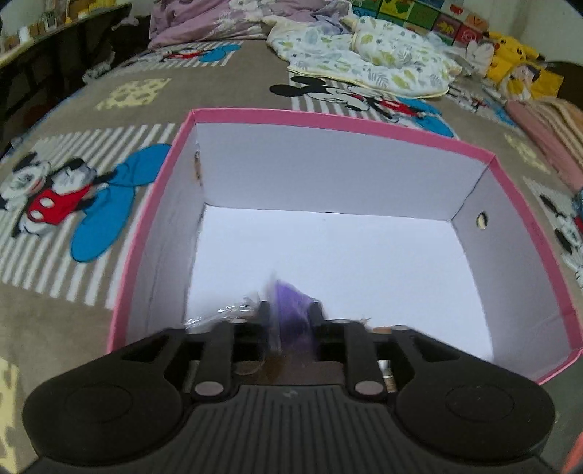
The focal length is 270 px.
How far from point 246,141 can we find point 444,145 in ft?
0.560

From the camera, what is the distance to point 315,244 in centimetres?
24.8

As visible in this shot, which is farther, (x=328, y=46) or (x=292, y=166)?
(x=328, y=46)

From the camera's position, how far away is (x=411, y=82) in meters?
0.522

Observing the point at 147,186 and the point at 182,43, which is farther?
the point at 182,43

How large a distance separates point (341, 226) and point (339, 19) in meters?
0.960

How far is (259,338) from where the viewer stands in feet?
0.317

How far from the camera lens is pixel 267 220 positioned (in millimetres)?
258

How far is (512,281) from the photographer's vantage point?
7.21 inches

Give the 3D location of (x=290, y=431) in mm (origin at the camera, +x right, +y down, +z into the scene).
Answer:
(0, 39, 46)

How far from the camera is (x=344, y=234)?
0.258 m

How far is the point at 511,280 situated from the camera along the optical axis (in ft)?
0.605

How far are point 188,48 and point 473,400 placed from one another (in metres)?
0.946

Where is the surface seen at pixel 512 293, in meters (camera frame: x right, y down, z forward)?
(0.201, 0.046, 0.182)

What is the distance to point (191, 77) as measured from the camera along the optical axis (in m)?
0.489

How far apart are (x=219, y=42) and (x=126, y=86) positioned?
16.03 inches

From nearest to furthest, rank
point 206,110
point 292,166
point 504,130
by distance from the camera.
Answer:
point 206,110, point 292,166, point 504,130

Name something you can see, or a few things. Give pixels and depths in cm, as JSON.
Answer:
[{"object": "leaf-print blanket", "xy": [368, 62], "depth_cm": 58.9}, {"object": "open pink box", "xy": [328, 120], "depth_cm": 18.9}, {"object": "Mickey Mouse rug", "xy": [73, 204], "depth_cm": 24.6}]
